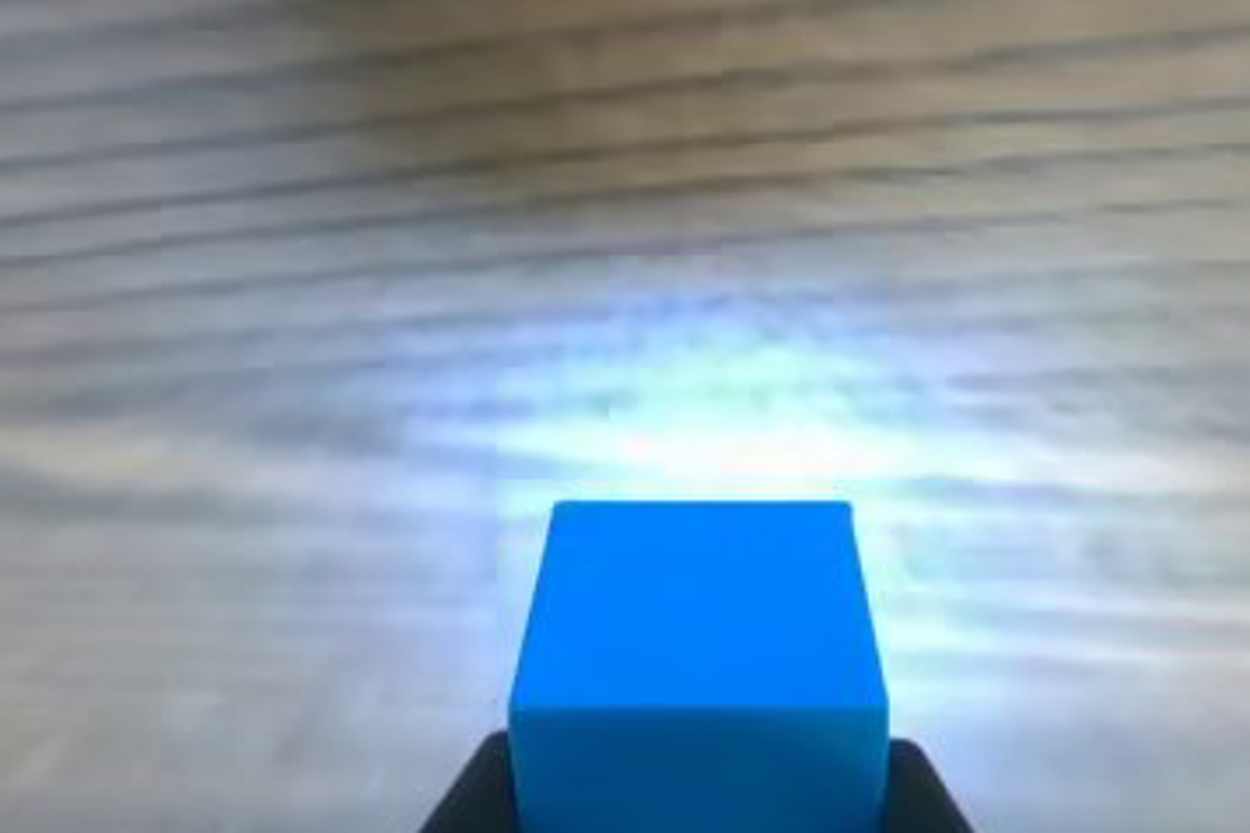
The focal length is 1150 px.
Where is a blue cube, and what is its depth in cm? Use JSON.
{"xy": [702, 733], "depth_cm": 7.7}
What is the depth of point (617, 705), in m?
0.08
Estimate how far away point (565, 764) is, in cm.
7.7
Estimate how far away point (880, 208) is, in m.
0.17
